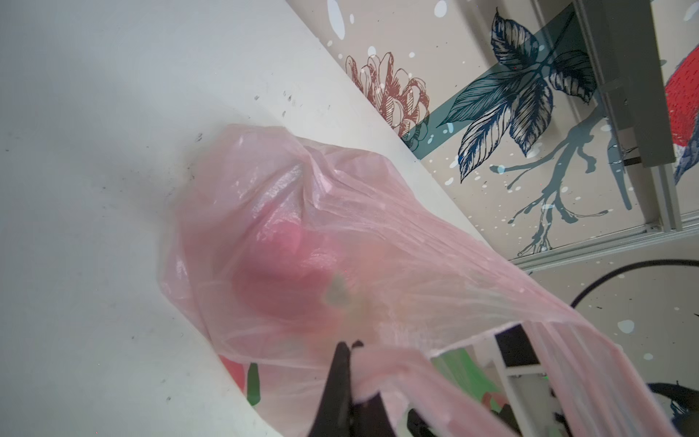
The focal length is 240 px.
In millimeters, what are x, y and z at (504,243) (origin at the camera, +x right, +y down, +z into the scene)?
(546, 99, 862)

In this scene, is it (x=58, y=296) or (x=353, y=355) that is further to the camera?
(x=58, y=296)

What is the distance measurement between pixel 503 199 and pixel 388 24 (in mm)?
554

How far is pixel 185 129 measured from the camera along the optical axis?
0.242 meters

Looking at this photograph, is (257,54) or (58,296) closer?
(58,296)

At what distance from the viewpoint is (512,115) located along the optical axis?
1.877 ft

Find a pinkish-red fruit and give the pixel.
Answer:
(279, 272)

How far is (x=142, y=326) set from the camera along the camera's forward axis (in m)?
0.170

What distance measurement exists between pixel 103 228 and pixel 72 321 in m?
0.057

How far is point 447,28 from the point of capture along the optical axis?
0.479 m

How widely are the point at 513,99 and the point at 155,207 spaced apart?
0.673m

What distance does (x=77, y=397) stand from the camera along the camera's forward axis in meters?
0.140

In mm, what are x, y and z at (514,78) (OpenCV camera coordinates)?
(352, -266, 520)

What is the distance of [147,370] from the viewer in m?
0.164

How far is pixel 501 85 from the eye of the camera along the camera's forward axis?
53.4 cm

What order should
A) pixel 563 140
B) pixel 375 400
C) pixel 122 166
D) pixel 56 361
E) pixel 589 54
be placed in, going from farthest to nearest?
pixel 563 140 → pixel 589 54 → pixel 122 166 → pixel 56 361 → pixel 375 400

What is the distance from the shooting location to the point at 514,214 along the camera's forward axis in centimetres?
77.0
